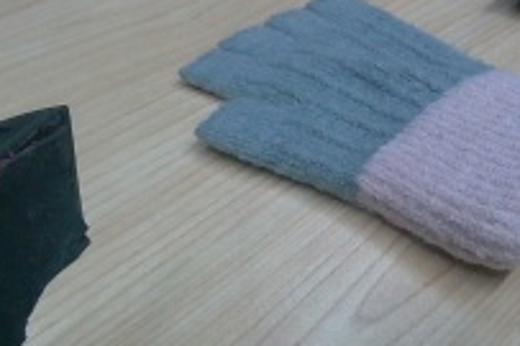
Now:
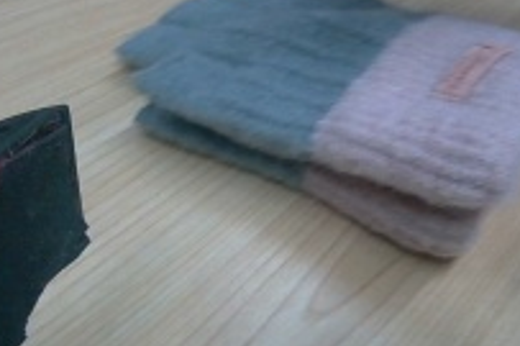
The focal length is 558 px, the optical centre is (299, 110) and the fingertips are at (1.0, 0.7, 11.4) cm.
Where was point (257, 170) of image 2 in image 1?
[311, 183]
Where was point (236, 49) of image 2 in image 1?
[291, 77]
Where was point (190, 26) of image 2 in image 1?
[246, 53]
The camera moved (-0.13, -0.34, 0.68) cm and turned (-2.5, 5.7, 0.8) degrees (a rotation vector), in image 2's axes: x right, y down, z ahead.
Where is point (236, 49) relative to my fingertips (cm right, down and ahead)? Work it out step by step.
In image 1: (291, 77)
Lens distortion: small
With the camera's turn undone = (291, 77) rotated by (2.5, -5.7, -0.8) degrees = (234, 53)
Shift in y = 53 - 49 = 4 px, too small to triangulate
Estimated depth ~ 19.7 cm
Right of the camera = (x - centre x) * depth / focal length = (236 - 299) * 19.7 / 558 = -2.2 cm
Down from the camera = (y - centre y) * depth / focal length = (49 - 110) * 19.7 / 558 = -2.2 cm
From the fingertips = (right, down, depth) - fingertips = (-2.2, -2.2, 19.7) - (1.0, 0.7, 11.4) = (-3.2, -2.9, 8.3) cm
Would closing now pinch that exact spot? no
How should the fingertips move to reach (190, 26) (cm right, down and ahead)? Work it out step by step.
In image 1: (246, 53)
Lens distortion: small
With the camera's turn undone = (246, 53) rotated by (2.5, -5.7, -0.8) degrees = (188, 28)
Shift in x = 188 - 190 = -2 px, too small to triangulate
Estimated depth ~ 21.7 cm
Right of the camera = (x - centre x) * depth / focal length = (190 - 299) * 21.7 / 558 = -4.2 cm
Down from the camera = (y - centre y) * depth / focal length = (26 - 110) * 21.7 / 558 = -3.3 cm
From the fingertips = (right, down, depth) - fingertips = (-4.2, -3.3, 21.7) - (1.0, 0.7, 11.4) = (-5.2, -4.0, 10.3) cm
Would closing now pinch that exact spot? no
